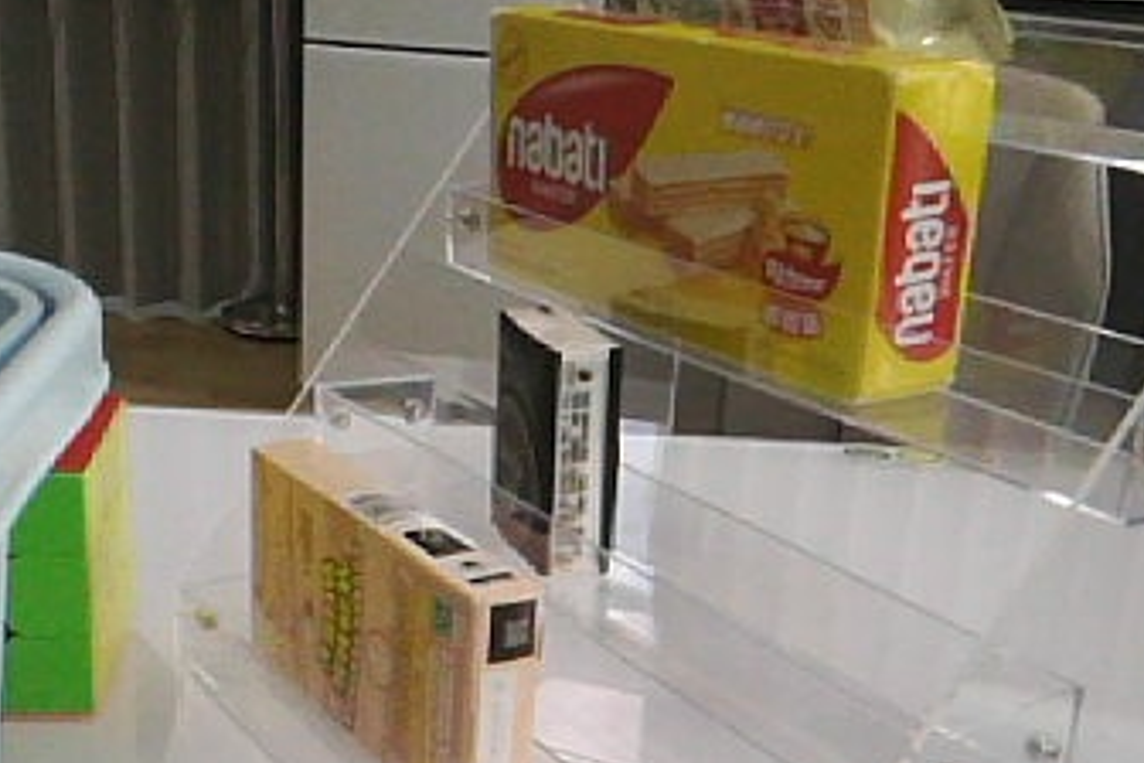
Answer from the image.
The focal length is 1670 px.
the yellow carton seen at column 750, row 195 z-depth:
19 in
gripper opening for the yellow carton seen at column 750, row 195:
4 in
